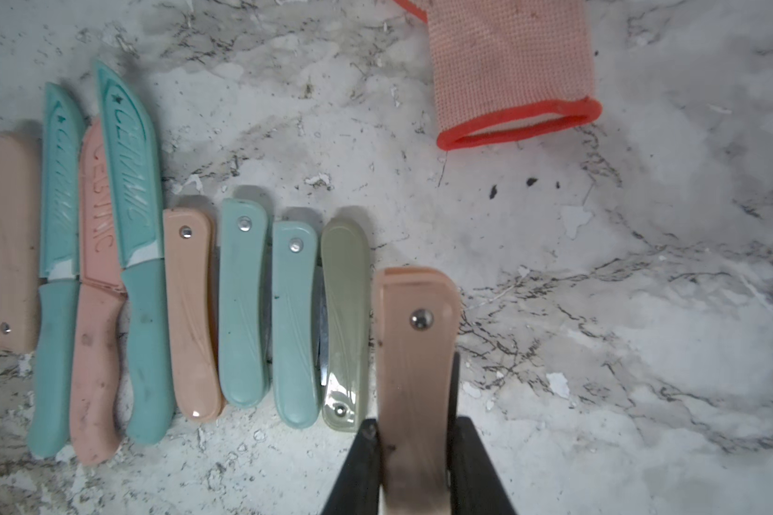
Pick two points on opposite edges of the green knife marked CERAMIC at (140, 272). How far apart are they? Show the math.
Real span ≈ 16.1 cm
Endpoints: (124, 82), (155, 442)
Span in pixels = √((155 − 124)² + (442 − 82)²) = 361 px
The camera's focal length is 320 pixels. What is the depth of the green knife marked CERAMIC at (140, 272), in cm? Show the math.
Depth = focal length × real span / span in pixels = 320 × 16.1 / 361 = 14.3 cm
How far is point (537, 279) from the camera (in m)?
0.158
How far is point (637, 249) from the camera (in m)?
0.156
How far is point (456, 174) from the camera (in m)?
0.154
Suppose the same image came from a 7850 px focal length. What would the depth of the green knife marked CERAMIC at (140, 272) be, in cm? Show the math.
Depth = focal length × real span / span in pixels = 7850 × 16.1 / 361 = 350.1 cm
